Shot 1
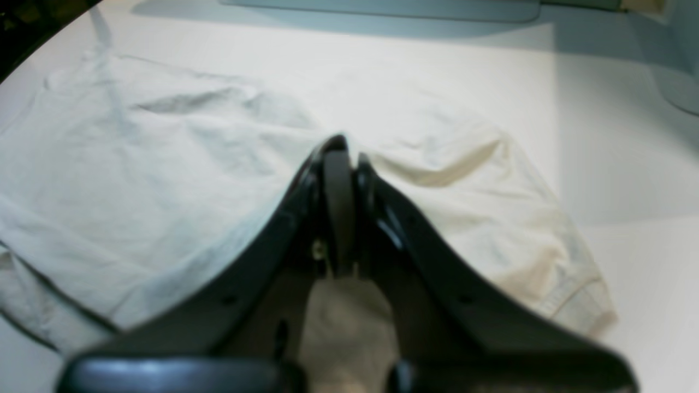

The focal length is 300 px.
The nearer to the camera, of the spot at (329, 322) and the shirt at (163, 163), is the spot at (329, 322).
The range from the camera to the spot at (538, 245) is 22.4 centimetres.
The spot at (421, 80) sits 35.6 centimetres from the camera.
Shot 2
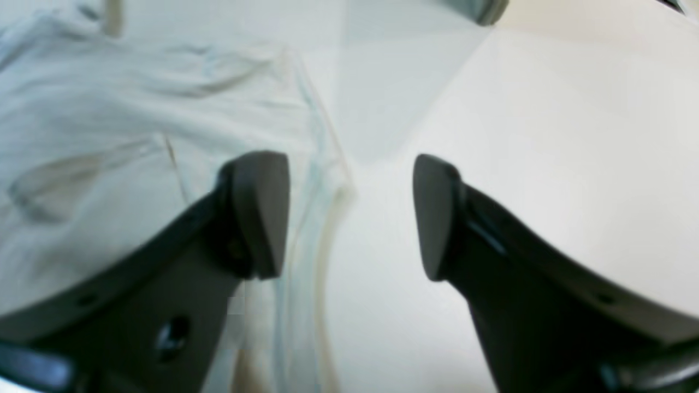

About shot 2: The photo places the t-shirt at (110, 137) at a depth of 25.4 centimetres.
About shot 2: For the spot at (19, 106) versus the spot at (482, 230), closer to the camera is the spot at (482, 230).
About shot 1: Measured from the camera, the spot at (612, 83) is 31.9 centimetres away.
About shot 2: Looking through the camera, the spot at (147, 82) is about 28.7 centimetres away.
